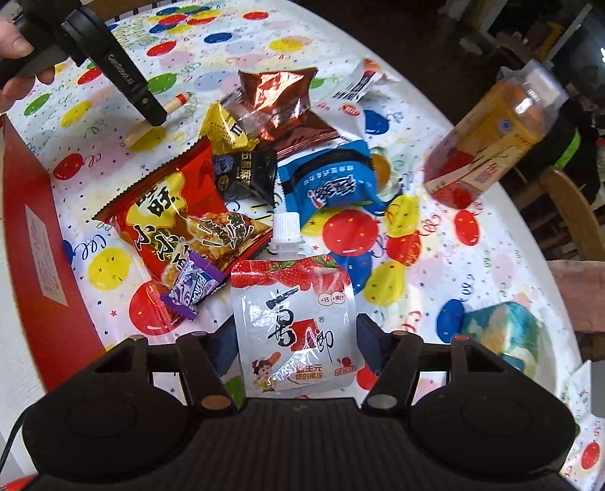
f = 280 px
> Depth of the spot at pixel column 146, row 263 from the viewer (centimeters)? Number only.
17.6
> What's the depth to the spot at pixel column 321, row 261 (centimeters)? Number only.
15.1
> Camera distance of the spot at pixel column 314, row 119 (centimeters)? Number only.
25.2
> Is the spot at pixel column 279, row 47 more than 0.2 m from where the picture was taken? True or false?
True.
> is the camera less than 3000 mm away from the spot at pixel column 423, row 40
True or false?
True.
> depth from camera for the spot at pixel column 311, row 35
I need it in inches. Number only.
14.3
